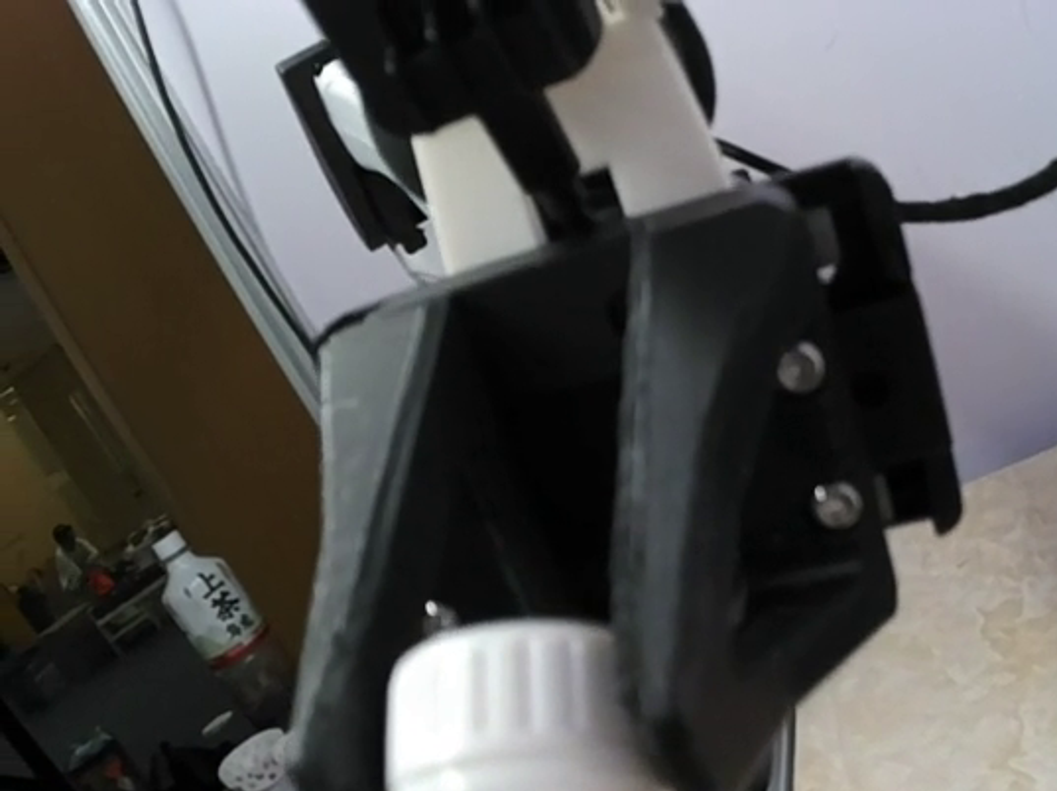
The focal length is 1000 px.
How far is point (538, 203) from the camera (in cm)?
16.1
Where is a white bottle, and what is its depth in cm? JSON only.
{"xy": [207, 601], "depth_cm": 93.8}
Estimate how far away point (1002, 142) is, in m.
0.673
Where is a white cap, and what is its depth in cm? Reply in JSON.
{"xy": [514, 689], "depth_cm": 8.6}
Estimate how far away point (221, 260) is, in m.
0.773
